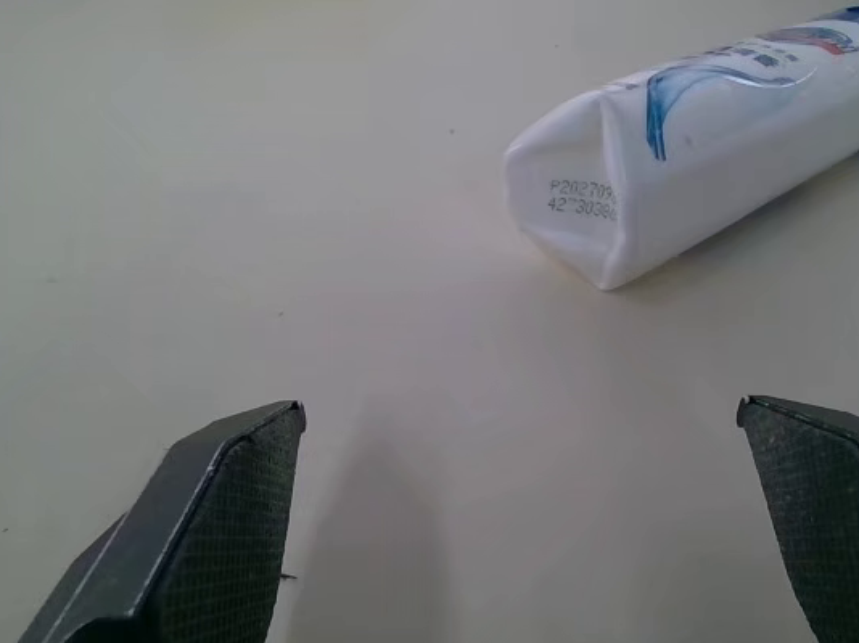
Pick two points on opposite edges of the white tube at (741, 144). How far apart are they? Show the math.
True size ≈ 4.0 cm
Edges: (691, 56), (772, 199)
Apparent size = √((772 - 691)² + (199 - 56)²) = 164 px
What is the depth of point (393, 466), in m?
0.12
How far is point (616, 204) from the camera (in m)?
0.13
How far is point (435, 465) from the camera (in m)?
0.12
